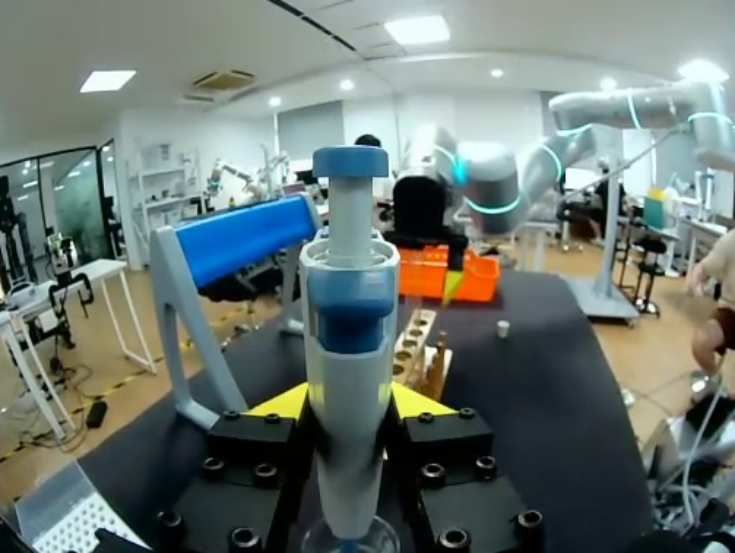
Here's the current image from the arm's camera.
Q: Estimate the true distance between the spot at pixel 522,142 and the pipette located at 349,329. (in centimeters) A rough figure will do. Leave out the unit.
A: 571
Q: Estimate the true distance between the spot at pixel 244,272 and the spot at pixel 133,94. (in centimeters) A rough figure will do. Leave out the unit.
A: 365
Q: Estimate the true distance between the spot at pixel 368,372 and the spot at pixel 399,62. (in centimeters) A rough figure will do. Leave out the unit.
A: 435
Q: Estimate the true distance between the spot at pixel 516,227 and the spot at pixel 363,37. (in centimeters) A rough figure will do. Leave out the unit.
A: 340
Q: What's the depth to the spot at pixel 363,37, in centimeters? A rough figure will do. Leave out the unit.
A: 272
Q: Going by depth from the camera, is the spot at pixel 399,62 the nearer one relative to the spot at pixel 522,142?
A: Yes.
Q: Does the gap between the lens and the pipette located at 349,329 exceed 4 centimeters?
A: Yes.
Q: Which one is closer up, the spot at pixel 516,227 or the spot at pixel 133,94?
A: spot at pixel 516,227
